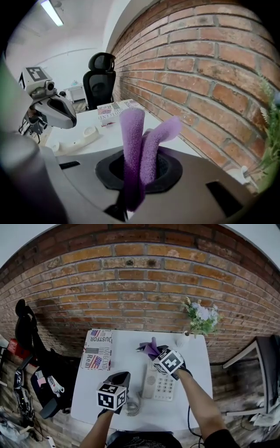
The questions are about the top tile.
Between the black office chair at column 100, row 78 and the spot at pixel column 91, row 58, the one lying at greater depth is the black office chair at column 100, row 78.
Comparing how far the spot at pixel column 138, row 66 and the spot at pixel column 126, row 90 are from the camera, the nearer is the spot at pixel column 138, row 66.
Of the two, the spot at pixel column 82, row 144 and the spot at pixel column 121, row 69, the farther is the spot at pixel column 121, row 69.
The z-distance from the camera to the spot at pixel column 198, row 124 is 17.8 centimetres.
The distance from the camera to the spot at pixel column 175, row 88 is 23.0 centimetres.
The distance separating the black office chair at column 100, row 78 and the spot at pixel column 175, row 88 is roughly 59.5 centimetres.
